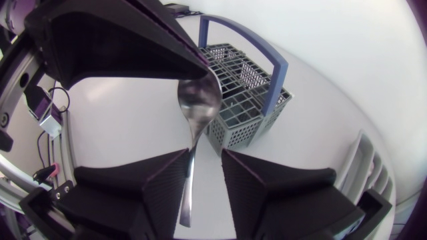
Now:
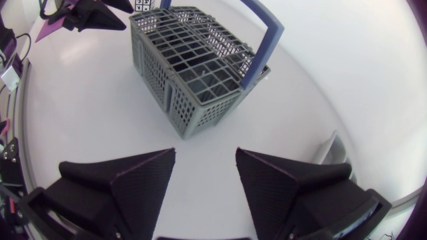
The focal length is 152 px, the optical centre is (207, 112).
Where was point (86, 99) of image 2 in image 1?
[139, 138]
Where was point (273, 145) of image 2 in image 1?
[307, 156]
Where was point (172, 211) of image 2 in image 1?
[229, 223]
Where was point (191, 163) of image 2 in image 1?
hidden
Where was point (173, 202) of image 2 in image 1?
[229, 216]
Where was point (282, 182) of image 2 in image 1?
on the gripper
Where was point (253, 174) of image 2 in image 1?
on the gripper
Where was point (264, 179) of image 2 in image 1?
on the gripper
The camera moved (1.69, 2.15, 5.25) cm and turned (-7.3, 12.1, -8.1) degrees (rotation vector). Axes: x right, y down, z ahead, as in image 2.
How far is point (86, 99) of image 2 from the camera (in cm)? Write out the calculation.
Match in image 1: (139, 138)
Lens distortion: too large to triangulate
Estimated depth: about 22.9 cm
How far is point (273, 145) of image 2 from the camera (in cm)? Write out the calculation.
Match in image 1: (307, 156)
Lens distortion: too large to triangulate
Estimated depth: about 30.0 cm
